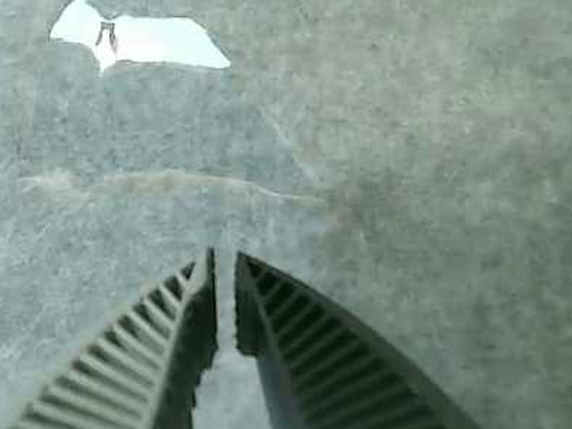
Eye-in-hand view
<question>Find the depth of the white scrap at <143, 38>.</question>
<answer>Maybe 0.191 metres.</answer>
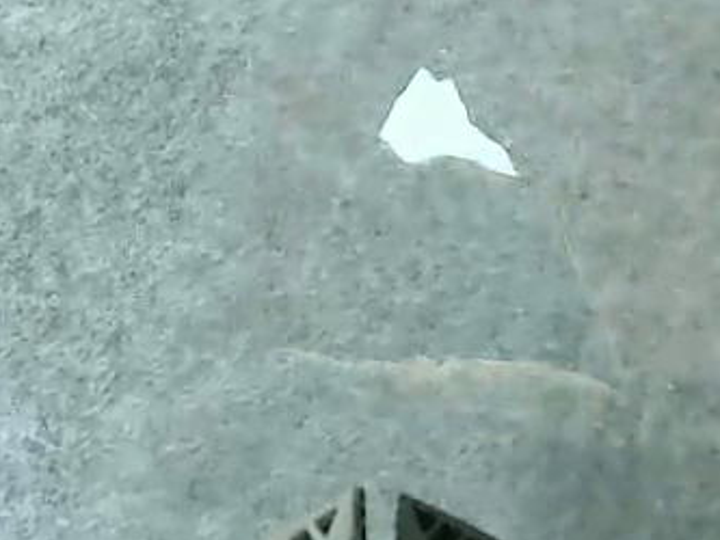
<question>Find the depth of the surface at <264, 124>.</question>
<answer>Maybe 0.210 metres.</answer>
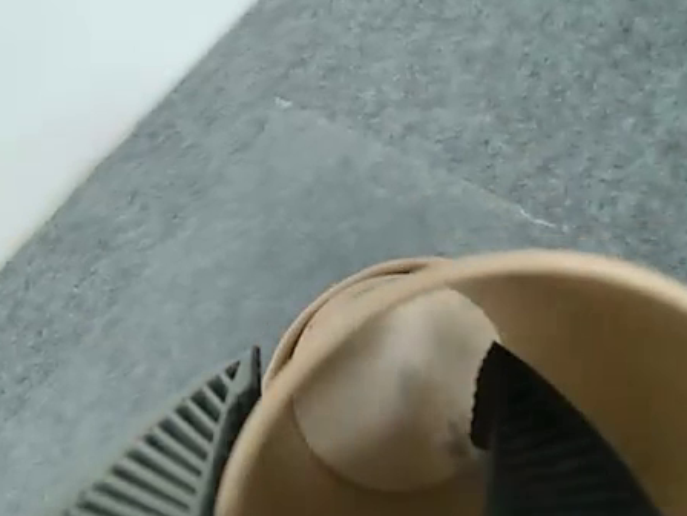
<question>Find the depth of the surface at <209, 244>.</question>
<answer>Maybe 0.416 metres.</answer>
